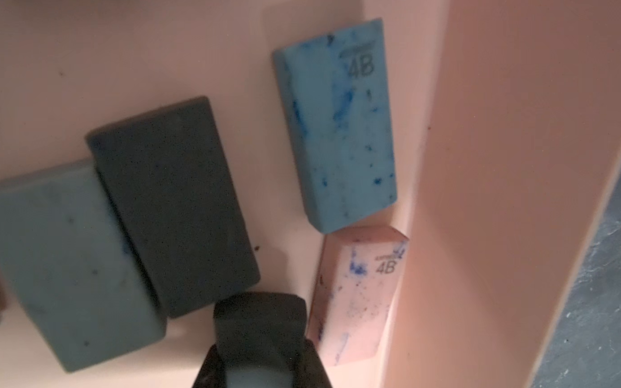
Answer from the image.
The straight-line distance between the spot at pixel (500, 341) and the dark grey eraser located at (259, 334) is 59mm.
The dark grey eraser located at (259, 334) appears at a camera distance of 74mm.
The vector from the spot at pixel (11, 148) to the spot at pixel (453, 380) has a length of 125mm.
The depth of the spot at pixel (554, 298) is 73mm.
From the viewpoint of this photo, the spot at pixel (436, 181) is 91mm away.
Along the camera's viewing axis, the spot at pixel (468, 166) is 82mm out.
In this image, the depth of the spot at pixel (11, 148) is roughly 51mm.
